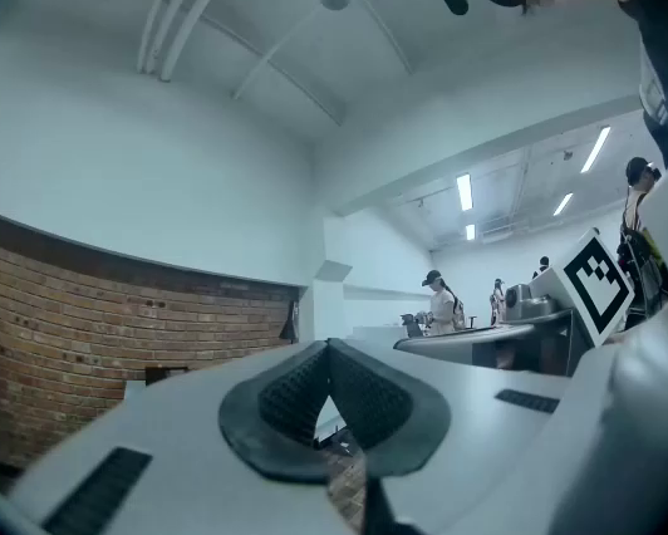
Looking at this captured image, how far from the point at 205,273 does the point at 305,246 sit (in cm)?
86.7

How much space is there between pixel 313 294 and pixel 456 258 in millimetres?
5010

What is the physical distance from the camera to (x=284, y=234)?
1.518m

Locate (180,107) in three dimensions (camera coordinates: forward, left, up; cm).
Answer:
(86.2, 114.7, 117.0)

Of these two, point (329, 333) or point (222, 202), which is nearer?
point (222, 202)

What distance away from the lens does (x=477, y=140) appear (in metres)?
0.989

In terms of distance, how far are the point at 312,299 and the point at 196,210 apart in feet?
3.583

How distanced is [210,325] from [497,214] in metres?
5.852

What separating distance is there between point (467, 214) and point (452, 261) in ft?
5.499

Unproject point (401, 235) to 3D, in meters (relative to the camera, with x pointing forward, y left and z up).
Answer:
(3.840, -1.415, 0.656)

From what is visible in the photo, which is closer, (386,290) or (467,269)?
(386,290)

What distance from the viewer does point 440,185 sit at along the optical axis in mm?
2744

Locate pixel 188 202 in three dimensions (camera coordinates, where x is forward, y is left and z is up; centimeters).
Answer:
(94.6, 89.6, 38.3)

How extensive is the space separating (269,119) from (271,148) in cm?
41.5

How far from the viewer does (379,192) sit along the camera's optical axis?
1521mm

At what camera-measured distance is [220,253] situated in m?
1.078

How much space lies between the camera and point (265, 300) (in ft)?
4.690

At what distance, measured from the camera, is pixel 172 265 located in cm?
85.3

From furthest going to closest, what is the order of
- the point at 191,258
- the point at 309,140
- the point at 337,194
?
the point at 309,140 > the point at 337,194 > the point at 191,258

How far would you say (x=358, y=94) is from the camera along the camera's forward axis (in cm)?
158.3

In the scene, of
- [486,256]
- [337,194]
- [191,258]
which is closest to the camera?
[191,258]

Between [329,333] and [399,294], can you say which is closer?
[329,333]

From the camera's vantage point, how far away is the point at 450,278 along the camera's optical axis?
4.991m
